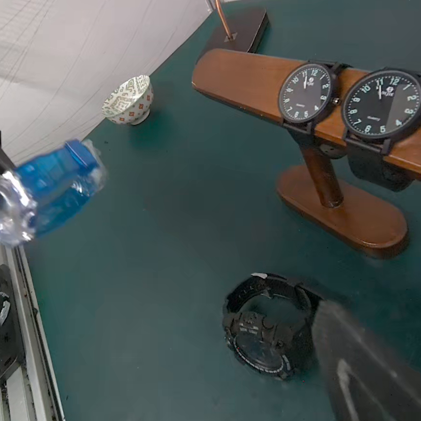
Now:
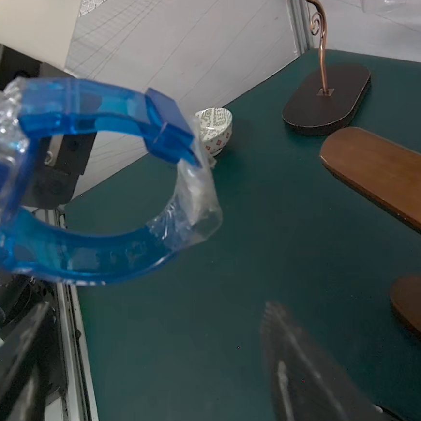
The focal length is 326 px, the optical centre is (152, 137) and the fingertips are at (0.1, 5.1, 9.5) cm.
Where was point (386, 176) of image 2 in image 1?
[231, 80]
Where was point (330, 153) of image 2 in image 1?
[198, 76]
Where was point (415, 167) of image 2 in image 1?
[249, 65]
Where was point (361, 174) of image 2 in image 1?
[217, 84]
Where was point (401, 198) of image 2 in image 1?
[241, 93]
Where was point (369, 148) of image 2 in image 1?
[222, 62]
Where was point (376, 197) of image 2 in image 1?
[226, 98]
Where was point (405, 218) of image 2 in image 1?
[243, 107]
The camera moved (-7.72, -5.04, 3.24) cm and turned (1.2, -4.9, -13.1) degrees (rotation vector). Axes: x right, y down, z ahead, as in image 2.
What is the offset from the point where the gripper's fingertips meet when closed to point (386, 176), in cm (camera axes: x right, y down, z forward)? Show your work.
Same point in image 1: (231, 80)
Lens distortion: small
With the camera's turn undone = (231, 80) rotated by (-1.2, 4.9, 13.1) degrees = (271, 109)
Parallax in x = 271 - 386 = -115 px
Pixels from centre = 271 - 152 = 119 px
Depth = (focal length * move right - pixels from centre * move ahead) / parallax = (326 * (-7.72) - 119 * 3.24) / (-115) = (-2516.72 - 385.56) / (-115) = -2902.28 / (-115) = 25.2 cm
Right of the camera = (x - centre x) * depth / focal length = (386 - 152) * 25.2 / 326 = 18.1 cm
Down from the camera = (y - centre y) * depth / focal length = (176 - 137) * 25.2 / 326 = 3.0 cm
From the fingertips = (right, down, depth) - fingertips = (18.1, 3.0, 25.2) - (0.1, 5.1, 9.5) = (18.0, -2.1, 15.7) cm
Between the fingers? no
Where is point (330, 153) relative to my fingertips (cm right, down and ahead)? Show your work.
Same point in image 1: (198, 76)
Lens distortion: small
With the camera's turn undone = (198, 76) rotated by (-1.2, 4.9, 13.1) degrees = (239, 97)
Parallax in x = 239 - 330 = -91 px
Pixels from centre = 239 - 152 = 87 px
Depth = (focal length * move right - pixels from centre * move ahead) / parallax = (326 * (-7.72) - 87 * 3.24) / (-91) = (-2516.72 - 281.88) / (-91) = -2798.6 / (-91) = 30.8 cm
Right of the camera ≈ 16.7 cm
Down from the camera ≈ 1.4 cm
From the fingertips = (right, down, depth) - fingertips = (16.7, 1.4, 30.8) - (0.1, 5.1, 9.5) = (16.6, -3.7, 21.3) cm
Between the fingers? no
